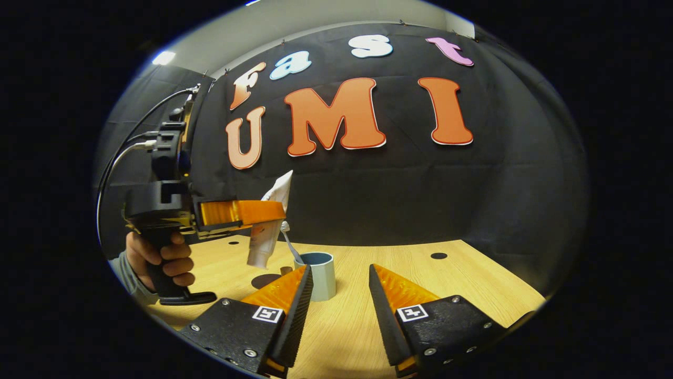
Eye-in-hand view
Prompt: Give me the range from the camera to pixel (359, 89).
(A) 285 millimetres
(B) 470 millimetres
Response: (B)

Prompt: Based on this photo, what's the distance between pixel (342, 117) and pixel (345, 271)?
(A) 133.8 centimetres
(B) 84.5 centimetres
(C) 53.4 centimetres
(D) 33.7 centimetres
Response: (C)

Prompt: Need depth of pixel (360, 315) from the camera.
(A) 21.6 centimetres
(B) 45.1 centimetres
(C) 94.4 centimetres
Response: (A)

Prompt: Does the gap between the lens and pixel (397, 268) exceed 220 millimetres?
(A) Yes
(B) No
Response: (A)

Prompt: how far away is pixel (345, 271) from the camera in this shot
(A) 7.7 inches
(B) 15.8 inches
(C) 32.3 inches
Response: (B)

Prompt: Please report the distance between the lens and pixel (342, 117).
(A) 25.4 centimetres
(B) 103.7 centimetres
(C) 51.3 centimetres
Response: (C)

